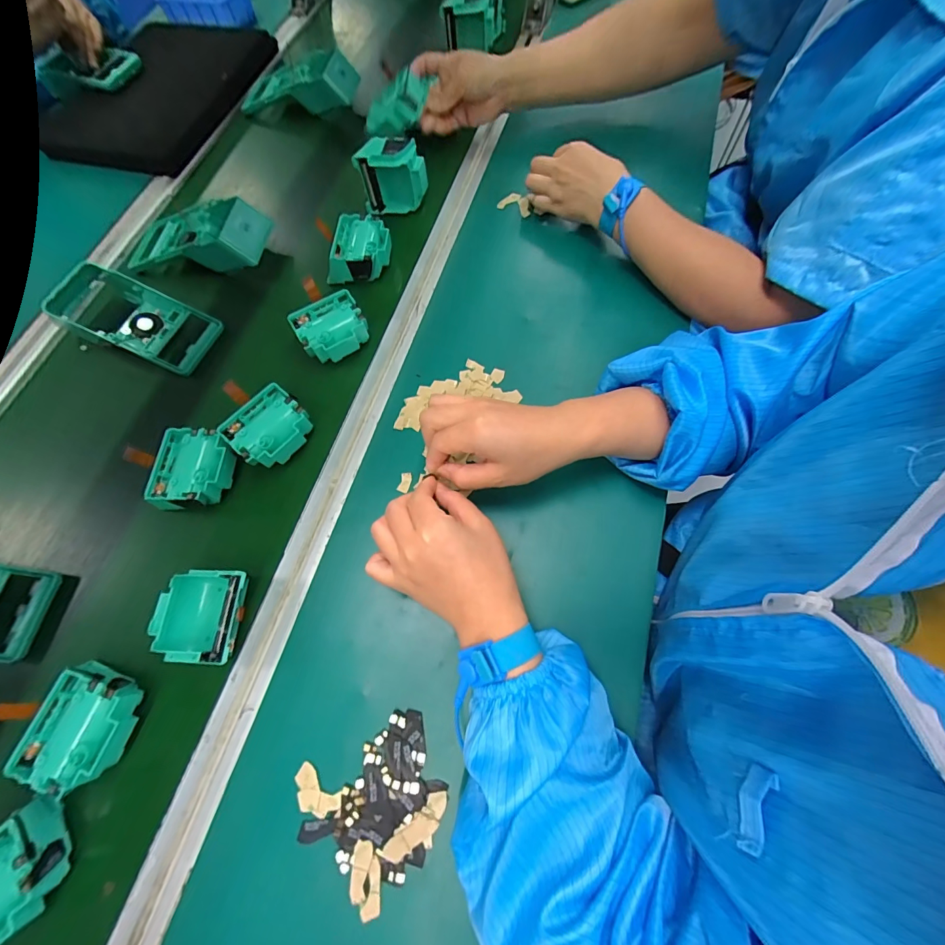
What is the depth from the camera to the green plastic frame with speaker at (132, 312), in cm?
47.7
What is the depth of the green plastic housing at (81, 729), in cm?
33.0
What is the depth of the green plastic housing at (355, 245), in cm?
49.7
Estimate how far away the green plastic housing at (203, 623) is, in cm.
35.2
